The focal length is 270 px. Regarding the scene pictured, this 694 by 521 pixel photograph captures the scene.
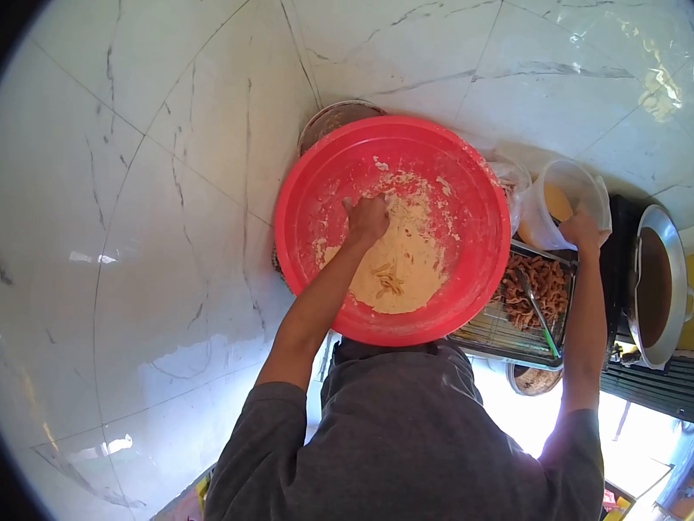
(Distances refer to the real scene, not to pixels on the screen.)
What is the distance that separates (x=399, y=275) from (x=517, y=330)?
33.8cm

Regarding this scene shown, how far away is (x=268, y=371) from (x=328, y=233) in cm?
38.3

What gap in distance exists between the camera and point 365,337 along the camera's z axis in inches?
17.84

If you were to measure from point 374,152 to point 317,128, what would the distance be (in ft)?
0.460

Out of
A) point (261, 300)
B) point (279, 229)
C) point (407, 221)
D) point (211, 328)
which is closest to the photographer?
point (211, 328)

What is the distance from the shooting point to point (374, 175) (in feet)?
2.021

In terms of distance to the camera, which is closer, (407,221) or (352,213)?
(352,213)

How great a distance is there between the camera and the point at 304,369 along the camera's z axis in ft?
1.008

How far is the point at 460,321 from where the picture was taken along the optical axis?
1.398 ft

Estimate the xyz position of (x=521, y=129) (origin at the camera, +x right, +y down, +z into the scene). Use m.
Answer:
(0.350, -0.268, 0.409)

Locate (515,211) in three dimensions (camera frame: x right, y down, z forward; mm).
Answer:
(372, -108, 500)

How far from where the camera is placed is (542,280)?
49.9 centimetres

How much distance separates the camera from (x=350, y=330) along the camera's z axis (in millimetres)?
464

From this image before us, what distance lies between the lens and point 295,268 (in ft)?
1.603

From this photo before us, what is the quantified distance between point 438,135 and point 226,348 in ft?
1.850

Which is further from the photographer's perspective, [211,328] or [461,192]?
[461,192]

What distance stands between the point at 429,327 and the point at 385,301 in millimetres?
141

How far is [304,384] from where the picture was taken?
28.7 centimetres

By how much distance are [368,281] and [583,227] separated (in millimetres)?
465

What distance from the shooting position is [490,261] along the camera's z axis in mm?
450

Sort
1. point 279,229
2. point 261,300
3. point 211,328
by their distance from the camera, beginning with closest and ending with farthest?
1. point 211,328
2. point 279,229
3. point 261,300

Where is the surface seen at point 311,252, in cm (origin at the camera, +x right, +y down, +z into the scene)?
(-7.5, -1.7, 56.9)
